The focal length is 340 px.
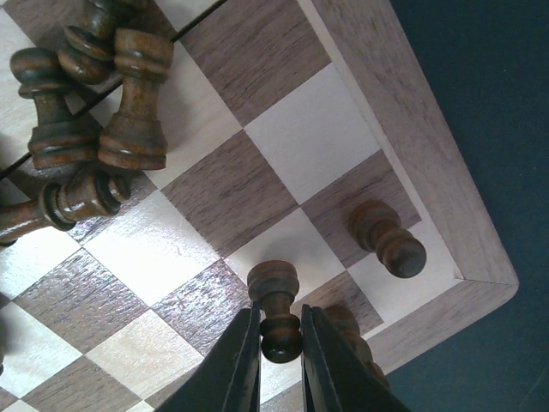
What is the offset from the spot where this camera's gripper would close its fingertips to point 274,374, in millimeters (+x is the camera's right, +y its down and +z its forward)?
(-2, 32, 34)

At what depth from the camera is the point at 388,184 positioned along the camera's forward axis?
107 mm

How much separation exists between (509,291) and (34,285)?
0.554 ft

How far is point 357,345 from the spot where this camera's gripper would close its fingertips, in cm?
2.7

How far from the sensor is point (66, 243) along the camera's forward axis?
0.101 m

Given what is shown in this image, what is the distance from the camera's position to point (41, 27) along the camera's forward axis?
82 mm

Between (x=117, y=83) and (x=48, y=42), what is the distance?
0.059 ft

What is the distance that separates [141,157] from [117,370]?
8.5 centimetres

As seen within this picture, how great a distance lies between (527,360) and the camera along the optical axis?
0.587 feet

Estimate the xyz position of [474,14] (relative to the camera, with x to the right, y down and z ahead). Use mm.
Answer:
(70, -67, 115)

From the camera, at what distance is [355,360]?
6.1cm

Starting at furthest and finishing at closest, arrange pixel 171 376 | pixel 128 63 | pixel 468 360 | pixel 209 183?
pixel 468 360
pixel 171 376
pixel 209 183
pixel 128 63

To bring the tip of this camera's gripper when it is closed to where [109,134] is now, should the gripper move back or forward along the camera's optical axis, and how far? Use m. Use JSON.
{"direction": "back", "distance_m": 0.017}

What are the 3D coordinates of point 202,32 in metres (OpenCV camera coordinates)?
(-0.018, -0.045, 0.086)

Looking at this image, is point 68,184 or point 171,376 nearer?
point 68,184

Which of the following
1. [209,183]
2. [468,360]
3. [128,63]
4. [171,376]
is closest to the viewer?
[128,63]

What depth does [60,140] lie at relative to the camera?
78 millimetres

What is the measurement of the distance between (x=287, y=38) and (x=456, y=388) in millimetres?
195

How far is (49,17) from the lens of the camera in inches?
3.20

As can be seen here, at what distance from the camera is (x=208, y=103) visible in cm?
9.2

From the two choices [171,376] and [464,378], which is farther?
[464,378]

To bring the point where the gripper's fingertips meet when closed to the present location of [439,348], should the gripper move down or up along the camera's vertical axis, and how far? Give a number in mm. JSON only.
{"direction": "down", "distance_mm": 38}

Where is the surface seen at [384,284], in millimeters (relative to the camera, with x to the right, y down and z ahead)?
(41, 28, 121)

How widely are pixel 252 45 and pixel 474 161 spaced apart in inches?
4.00

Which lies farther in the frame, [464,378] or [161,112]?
[464,378]

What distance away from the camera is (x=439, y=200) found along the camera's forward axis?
111 millimetres

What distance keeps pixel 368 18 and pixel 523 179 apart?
0.103 m
